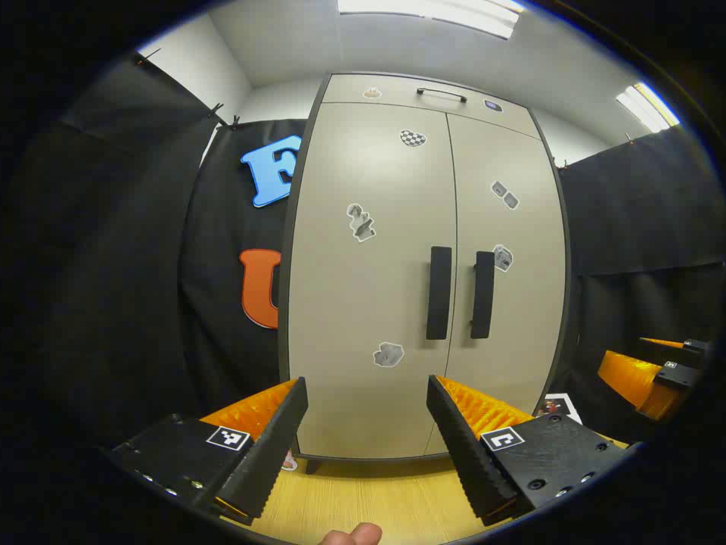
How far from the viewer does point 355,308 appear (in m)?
0.342

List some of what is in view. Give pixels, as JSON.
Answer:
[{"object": "pale wooden floor", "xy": [376, 500]}]

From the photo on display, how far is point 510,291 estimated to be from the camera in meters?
0.342

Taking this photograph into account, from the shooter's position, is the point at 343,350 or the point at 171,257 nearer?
the point at 343,350

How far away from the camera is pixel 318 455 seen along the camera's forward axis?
1.082 feet

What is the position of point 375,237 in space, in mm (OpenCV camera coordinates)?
(18, -58, 347)

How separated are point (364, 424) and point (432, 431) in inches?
4.93

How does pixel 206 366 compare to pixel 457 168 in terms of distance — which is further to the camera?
pixel 206 366

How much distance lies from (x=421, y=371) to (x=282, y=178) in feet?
2.776

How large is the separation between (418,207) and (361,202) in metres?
0.086

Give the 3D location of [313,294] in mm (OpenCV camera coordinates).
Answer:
(-72, 36, 343)

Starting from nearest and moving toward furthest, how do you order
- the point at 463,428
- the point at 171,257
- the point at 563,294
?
1. the point at 463,428
2. the point at 563,294
3. the point at 171,257

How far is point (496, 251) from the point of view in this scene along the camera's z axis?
34.6 cm

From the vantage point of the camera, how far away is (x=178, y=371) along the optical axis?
2.052 feet

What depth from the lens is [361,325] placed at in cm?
34.0

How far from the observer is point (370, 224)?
1.140ft

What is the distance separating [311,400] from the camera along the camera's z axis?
0.335 m

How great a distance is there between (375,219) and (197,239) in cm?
74.4
